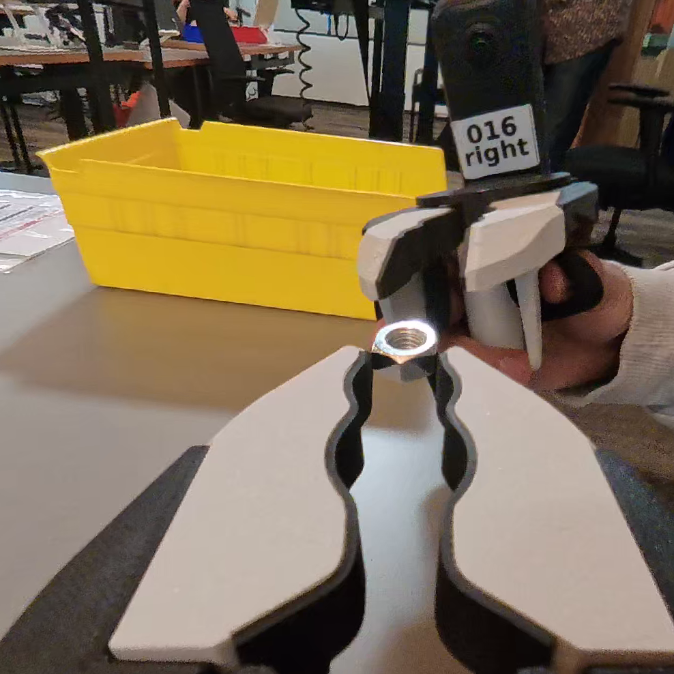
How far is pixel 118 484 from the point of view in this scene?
11.07 inches

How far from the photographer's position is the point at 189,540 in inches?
3.05

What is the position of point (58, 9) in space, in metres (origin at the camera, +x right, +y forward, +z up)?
(-1.174, 2.740, 1.388)

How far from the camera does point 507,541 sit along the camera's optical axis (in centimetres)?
7.2

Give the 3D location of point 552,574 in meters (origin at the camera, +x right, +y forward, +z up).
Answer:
(0.029, 0.066, -0.032)

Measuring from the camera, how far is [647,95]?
203.4cm

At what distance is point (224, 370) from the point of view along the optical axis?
37.8cm

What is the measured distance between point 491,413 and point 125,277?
42.9 centimetres

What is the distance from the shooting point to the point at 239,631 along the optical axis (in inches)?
2.52

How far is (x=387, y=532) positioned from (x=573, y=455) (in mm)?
182

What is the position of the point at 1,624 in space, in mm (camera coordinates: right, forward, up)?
(-124, 215, -111)

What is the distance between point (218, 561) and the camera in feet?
0.24

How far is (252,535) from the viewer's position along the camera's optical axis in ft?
0.25

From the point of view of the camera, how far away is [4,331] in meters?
0.42
